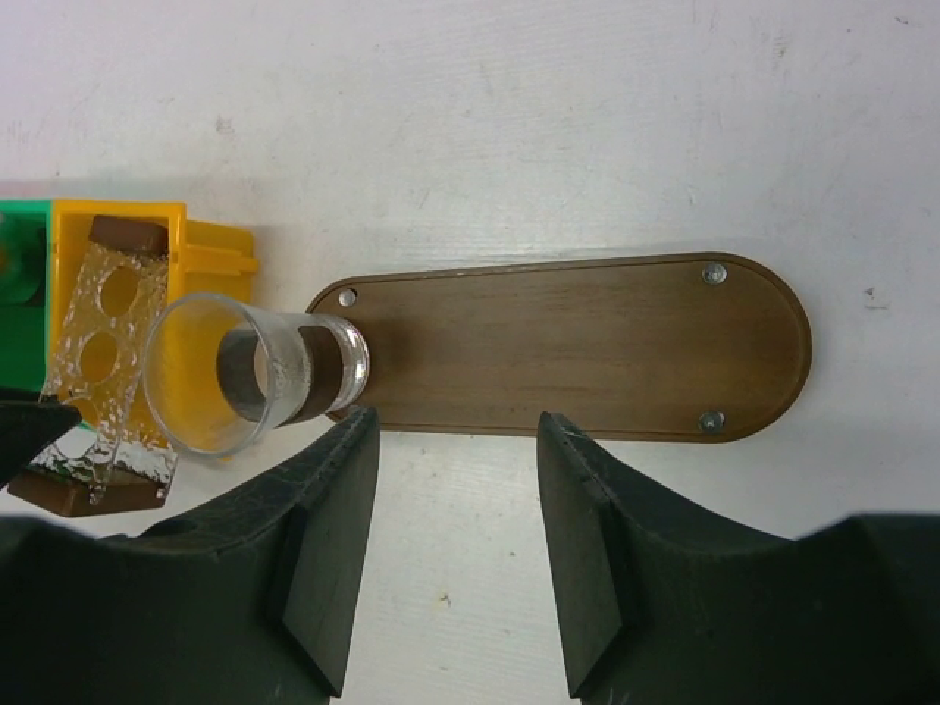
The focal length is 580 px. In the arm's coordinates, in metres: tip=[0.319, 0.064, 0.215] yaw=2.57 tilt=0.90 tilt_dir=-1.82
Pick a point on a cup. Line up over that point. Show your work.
Cup: pixel (237, 370)
Spot straight below the gripper: (584, 375)
Offset right in the picture: about -0.197 m
Offset up in the picture: about 0.001 m
Picture right, in the arm's axes = (cos(yaw), sin(yaw)) = (cos(2.57), sin(2.57)) = (-0.841, 0.541)
Picture up, in the arm's axes = (-sin(yaw), cos(yaw)) = (-0.541, -0.841)
Move = offset right * picture right + offset up * picture up = -0.197 * (-0.841, 0.541) + 0.001 * (-0.541, -0.841) = (0.165, -0.107) m
Goal = tip + move = (0.319, 0.064) + (0.165, -0.107) = (0.484, -0.043) m
Length of the move = sqrt(0.165^2 + (-0.107)^2) = 0.197 m
Lined up before moving (within 0.02 m)? 0.197 >= 0.02, so no
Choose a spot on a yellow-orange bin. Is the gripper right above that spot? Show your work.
Yellow-orange bin: pixel (210, 256)
Spot straight below the gripper: (584, 375)
Offset right in the picture: about -0.247 m
Offset up in the picture: about 0.075 m
Picture right, in the arm's axes = (cos(yaw), sin(yaw)) = (cos(2.57), sin(2.57)) = (-0.841, 0.541)
Picture up, in the arm's axes = (-sin(yaw), cos(yaw)) = (-0.541, -0.841)
Move = offset right * picture right + offset up * picture up = -0.247 * (-0.841, 0.541) + 0.075 * (-0.541, -0.841) = (0.167, -0.197) m
Goal = tip + move = (0.319, 0.064) + (0.167, -0.197) = (0.486, -0.133) m
Length of the move = sqrt(0.167^2 + (-0.197)^2) = 0.258 m
Lined up (within 0.02 m)? 0.258 >= 0.02, so no
